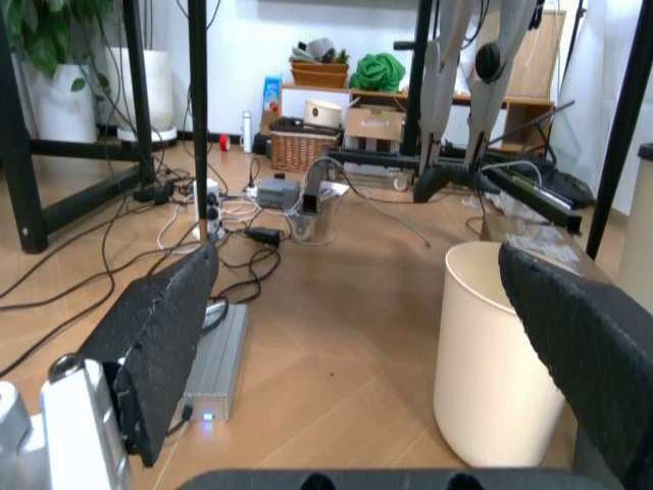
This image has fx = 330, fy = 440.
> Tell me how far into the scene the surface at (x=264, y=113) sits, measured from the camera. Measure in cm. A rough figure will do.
Looks like 234 centimeters.
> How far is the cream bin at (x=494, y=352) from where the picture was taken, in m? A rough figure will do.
0.48 meters or so.
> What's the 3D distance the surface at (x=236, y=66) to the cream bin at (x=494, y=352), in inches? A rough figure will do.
Close to 100 inches.
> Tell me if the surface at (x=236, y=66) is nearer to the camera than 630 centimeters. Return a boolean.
true
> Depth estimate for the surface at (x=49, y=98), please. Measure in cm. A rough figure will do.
It's 215 centimeters away.
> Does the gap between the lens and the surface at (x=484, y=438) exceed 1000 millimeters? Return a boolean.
false
